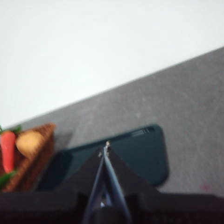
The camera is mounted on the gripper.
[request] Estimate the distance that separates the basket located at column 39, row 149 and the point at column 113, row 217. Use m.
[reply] 0.418m
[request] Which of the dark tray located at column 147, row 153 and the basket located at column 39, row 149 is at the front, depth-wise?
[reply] The dark tray
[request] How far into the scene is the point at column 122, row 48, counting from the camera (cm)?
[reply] 71.0cm
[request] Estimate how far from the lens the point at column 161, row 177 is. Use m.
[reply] 0.323m
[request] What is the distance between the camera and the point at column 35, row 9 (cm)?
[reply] 67.5cm
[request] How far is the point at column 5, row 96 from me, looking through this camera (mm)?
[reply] 853mm
